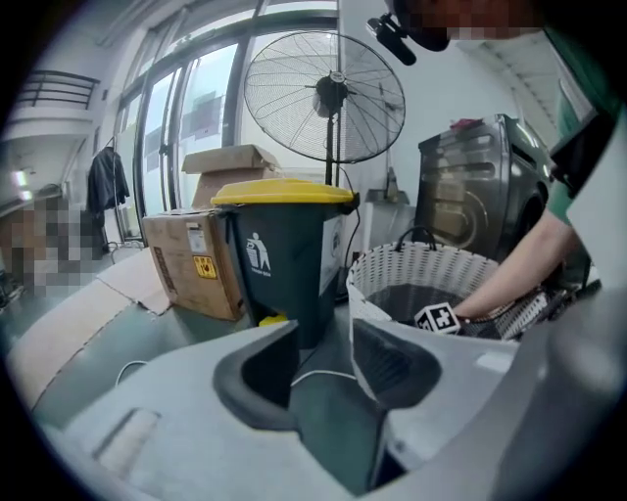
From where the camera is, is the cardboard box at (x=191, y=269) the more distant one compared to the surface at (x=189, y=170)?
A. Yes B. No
B. No

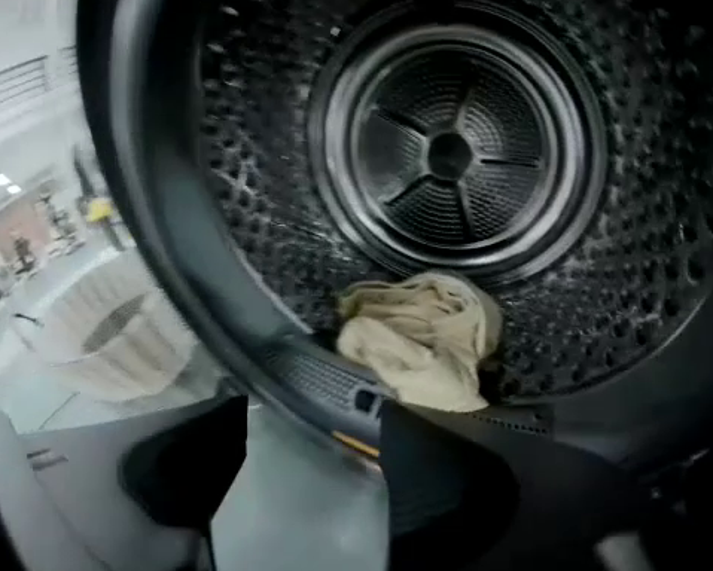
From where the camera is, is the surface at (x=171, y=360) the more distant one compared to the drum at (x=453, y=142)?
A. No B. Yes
A. No

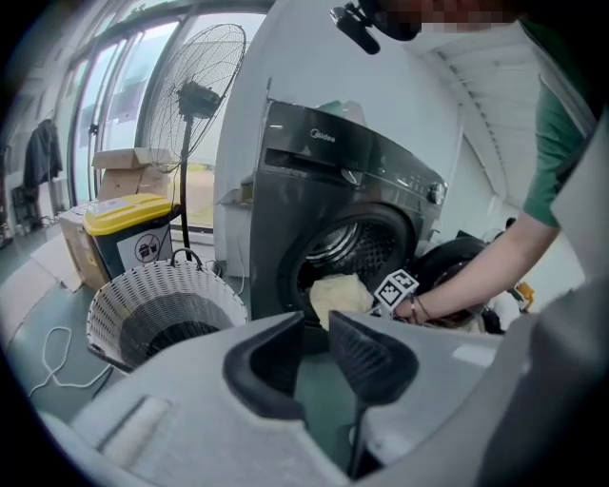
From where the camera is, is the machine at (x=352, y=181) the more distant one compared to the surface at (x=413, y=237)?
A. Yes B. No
B. No

